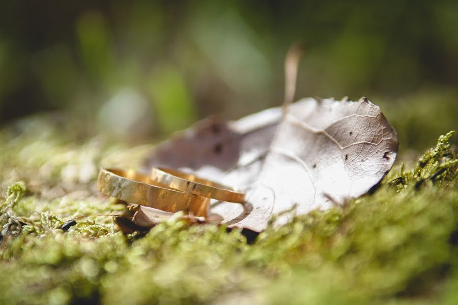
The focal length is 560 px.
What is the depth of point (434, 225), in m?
0.080
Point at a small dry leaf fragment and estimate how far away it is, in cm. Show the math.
Position in the image: (287, 156)
Edges: (145, 171), (397, 146)
Apparent size = √((397 − 145)² + (171 − 146)²) = 253 px
Actual size ≈ 5.0 cm
Depth = focal length × actual size ÷ apparent size = 560 × 5.0 ÷ 253 = 11.1 cm
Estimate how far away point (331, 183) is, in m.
0.098
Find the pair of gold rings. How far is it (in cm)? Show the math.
Position in the image: (165, 190)
Edges: (97, 181), (244, 199)
Apparent size = √((244 − 97)² + (199 − 181)²) = 148 px
Actual size ≈ 2.8 cm
Depth = focal length × actual size ÷ apparent size = 560 × 2.8 ÷ 148 = 10.6 cm
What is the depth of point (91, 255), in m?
0.085
